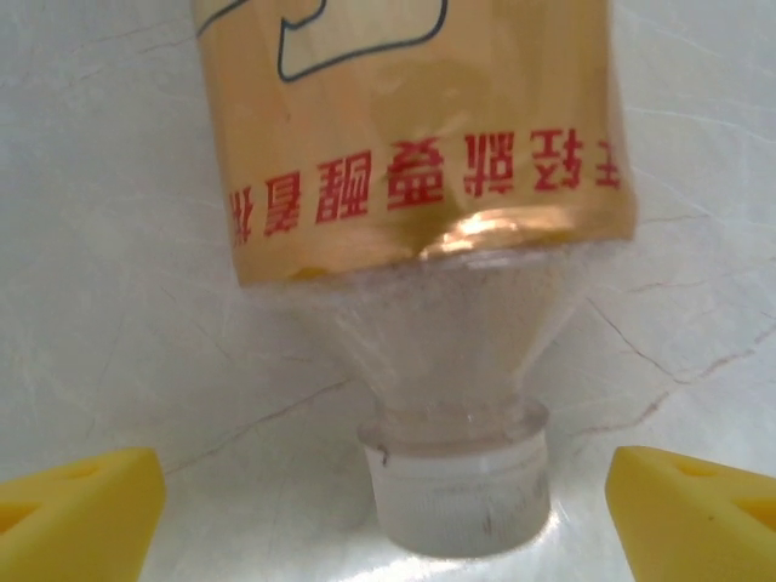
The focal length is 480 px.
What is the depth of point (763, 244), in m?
0.128
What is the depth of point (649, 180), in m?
0.124
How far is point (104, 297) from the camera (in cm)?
10.5
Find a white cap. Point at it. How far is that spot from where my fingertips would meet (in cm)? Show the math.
Where the fingertips would meet: pixel (385, 472), depth: about 9.3 cm
White cap: pixel (478, 503), depth: about 6.9 cm
Ahead = object depth - fingertip depth = 6.9 - 9.3 = -2.4 cm
Right of the fingertips: about 1.3 cm
Down from the fingertips: about -0.5 cm
Total distance = sqrt(ahead^2 + right^2 + down^2) = sqrt((-2.4)^2 + 1.3^2 + (-0.5)^2) = 2.8 cm
